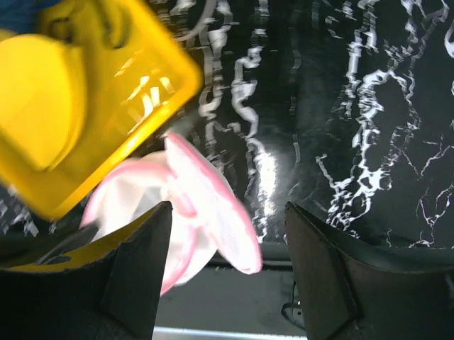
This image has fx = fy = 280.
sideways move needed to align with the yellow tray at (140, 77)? 99 mm left.
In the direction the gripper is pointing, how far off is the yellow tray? About 205 mm.
